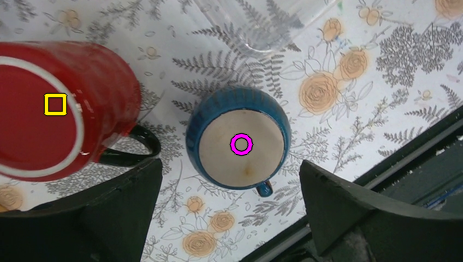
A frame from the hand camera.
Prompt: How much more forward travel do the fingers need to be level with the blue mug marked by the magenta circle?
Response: Projected onto the approach axis, the distance from the fingertips to the blue mug marked by the magenta circle comes to 22 mm.

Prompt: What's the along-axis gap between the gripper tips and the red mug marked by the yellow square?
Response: To be level with the red mug marked by the yellow square, the gripper must still advance 12 mm.

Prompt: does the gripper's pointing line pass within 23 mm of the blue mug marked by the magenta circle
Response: yep

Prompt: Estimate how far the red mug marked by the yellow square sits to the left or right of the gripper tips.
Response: In the left-right direction, the red mug marked by the yellow square is displaced from the claw by 95 mm left.

